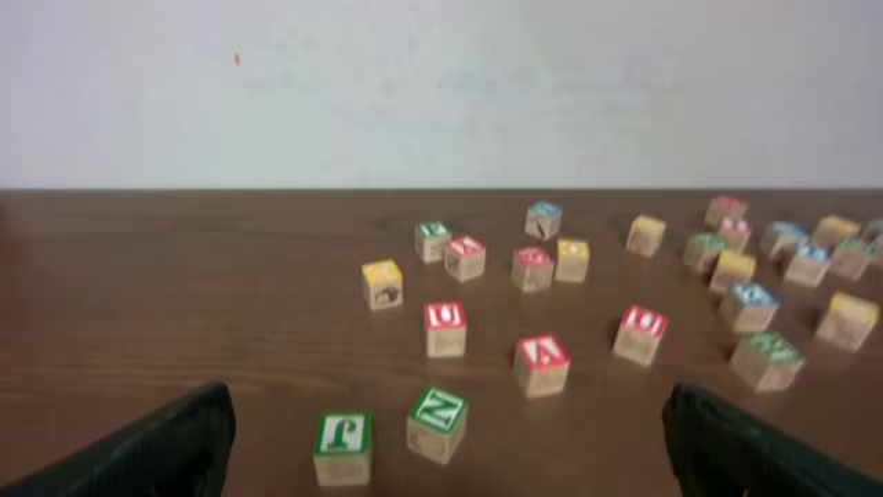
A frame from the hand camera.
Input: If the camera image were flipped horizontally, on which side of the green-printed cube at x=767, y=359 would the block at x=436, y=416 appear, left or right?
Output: Right
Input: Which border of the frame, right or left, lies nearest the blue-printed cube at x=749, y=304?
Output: Right
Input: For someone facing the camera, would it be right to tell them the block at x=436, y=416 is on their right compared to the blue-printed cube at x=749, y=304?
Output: Yes
